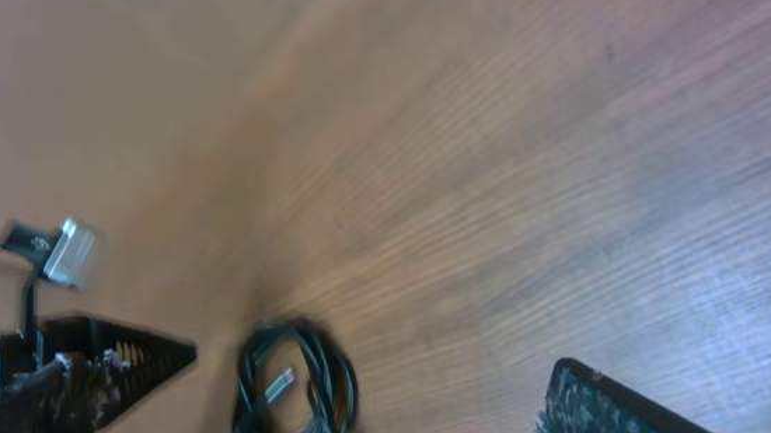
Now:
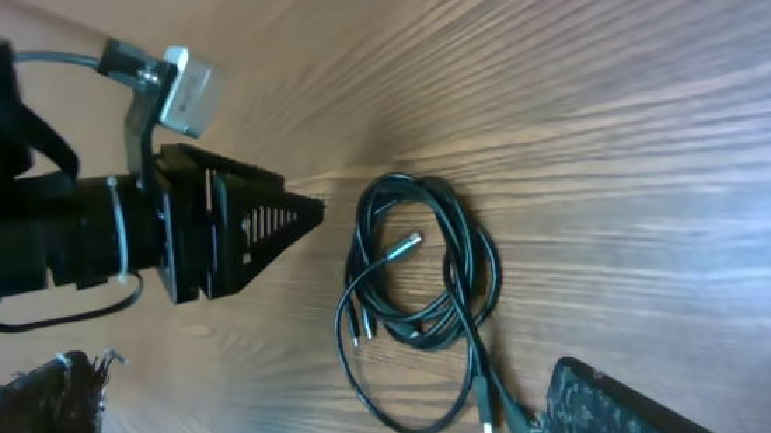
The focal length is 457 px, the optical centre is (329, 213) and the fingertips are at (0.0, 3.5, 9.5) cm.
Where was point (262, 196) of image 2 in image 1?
[134, 334]
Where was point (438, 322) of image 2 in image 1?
out of view
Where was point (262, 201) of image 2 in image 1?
[134, 338]
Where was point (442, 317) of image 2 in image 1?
out of view
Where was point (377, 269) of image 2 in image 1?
[260, 414]
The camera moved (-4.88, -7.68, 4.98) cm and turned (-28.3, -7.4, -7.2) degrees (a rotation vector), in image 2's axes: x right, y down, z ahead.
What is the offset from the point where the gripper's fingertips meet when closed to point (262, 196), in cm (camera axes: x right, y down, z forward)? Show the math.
Match in image 1: (134, 334)
Lens distortion: small
Without the rotation = (134, 334) rotated by (28.3, 7.4, 7.2) degrees = (202, 82)
Shift in y = 82 - 196 = -114 px
Pixels from centre = 82 - 213 = -131 px
Depth = (focal length * move down - pixels from centre * move ahead) / shift = (457 * (-7.68) - (-131) * 4.98) / (-114) = (-3509.76 - (-652.38)) / (-114) = -2857.38 / (-114) = 25.1 cm
Right of the camera = (x - centre x) * depth / focal length = (262 - 329) * 25.1 / 457 = -3.7 cm
Down from the camera = (y - centre y) * depth / focal length = (196 - 213) * 25.1 / 457 = -0.9 cm
From the fingertips = (right, down, depth) - fingertips = (-3.7, -0.9, 25.1) - (0.0, 3.5, 9.5) = (-3.7, -4.4, 15.6) cm
Would closing now pinch that exact spot? no
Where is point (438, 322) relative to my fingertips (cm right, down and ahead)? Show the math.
Match in image 1: out of view, so can't triangulate
Depth by eye ~ 29.9 cm
Right of the camera = (x - centre x) * depth / focal length = (438 - 329) * 29.9 / 457 = 7.1 cm
Down from the camera = (y - centre y) * depth / focal length = (322 - 213) * 29.9 / 457 = 7.1 cm
From the fingertips = (right, down, depth) - fingertips = (7.1, 7.1, 29.9) - (0.0, 3.5, 9.5) = (7.1, 3.6, 20.4) cm
Would closing now pinch that exact spot? no
